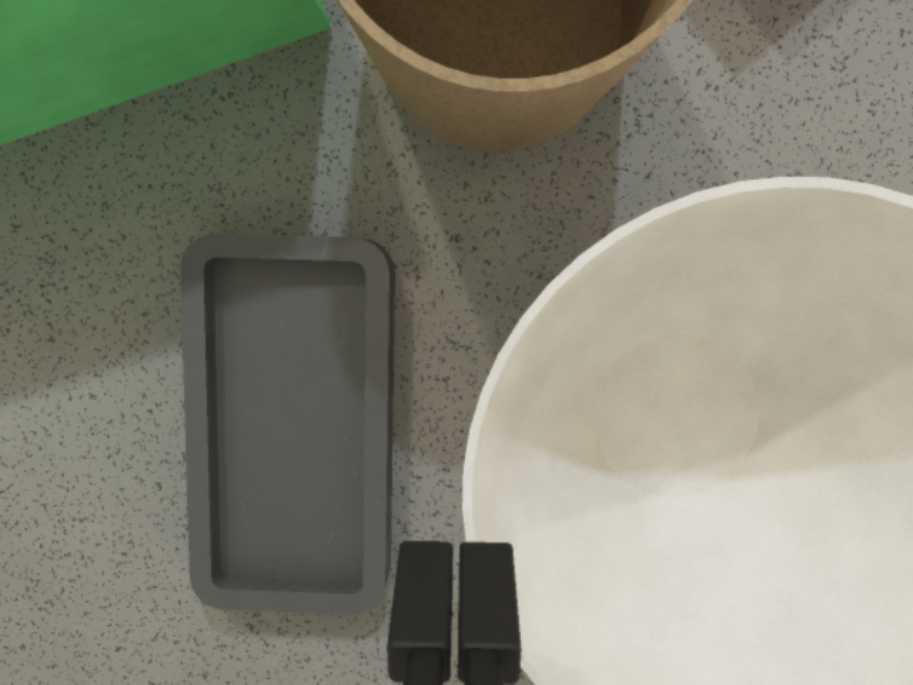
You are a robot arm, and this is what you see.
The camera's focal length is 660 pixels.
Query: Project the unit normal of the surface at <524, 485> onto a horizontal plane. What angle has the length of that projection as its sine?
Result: 60°
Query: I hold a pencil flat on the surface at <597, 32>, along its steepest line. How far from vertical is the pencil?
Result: 90°
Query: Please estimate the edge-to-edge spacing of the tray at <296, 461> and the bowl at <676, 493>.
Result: 5 centimeters
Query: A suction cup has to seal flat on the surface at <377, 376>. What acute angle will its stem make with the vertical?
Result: 0°
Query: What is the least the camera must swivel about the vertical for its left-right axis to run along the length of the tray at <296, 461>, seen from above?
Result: 88°
